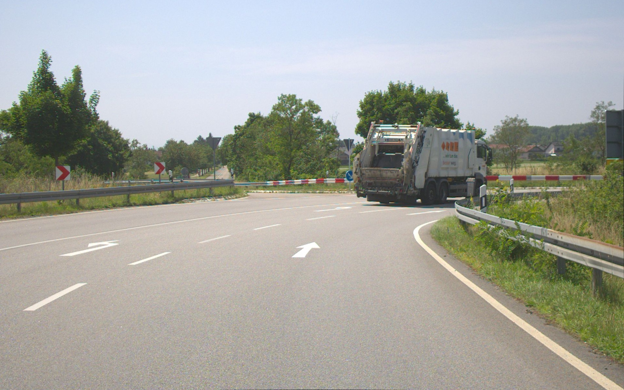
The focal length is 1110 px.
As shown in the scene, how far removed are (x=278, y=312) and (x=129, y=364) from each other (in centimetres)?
348

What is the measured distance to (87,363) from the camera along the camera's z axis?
8942 millimetres

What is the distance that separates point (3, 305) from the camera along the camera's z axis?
1257 centimetres

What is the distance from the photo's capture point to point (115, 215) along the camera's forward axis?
35.4 m

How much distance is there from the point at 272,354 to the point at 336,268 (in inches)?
329

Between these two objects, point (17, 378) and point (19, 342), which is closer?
point (17, 378)

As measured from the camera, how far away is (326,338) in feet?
34.0

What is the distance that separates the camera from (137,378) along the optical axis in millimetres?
8248

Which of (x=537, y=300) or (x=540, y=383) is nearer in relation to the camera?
(x=540, y=383)

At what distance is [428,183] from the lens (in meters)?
48.1

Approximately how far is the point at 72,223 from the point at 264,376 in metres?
23.6

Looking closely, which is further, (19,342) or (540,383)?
(19,342)

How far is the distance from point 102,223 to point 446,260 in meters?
14.7

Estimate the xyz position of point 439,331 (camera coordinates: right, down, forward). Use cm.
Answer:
(126, 136, 1083)

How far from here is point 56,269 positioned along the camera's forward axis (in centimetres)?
1718

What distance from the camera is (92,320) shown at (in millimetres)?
11237

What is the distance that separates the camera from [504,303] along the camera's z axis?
1318 cm

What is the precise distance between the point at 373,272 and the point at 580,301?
5116mm

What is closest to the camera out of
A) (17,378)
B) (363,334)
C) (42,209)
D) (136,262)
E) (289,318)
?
(17,378)

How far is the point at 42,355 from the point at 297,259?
10.4m

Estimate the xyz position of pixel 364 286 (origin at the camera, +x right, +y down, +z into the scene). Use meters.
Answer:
(0.73, 1.27, 14.99)

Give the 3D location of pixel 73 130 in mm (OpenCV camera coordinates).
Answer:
(-11700, -2966, 55032)

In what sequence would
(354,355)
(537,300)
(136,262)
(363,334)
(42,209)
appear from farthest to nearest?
1. (42,209)
2. (136,262)
3. (537,300)
4. (363,334)
5. (354,355)
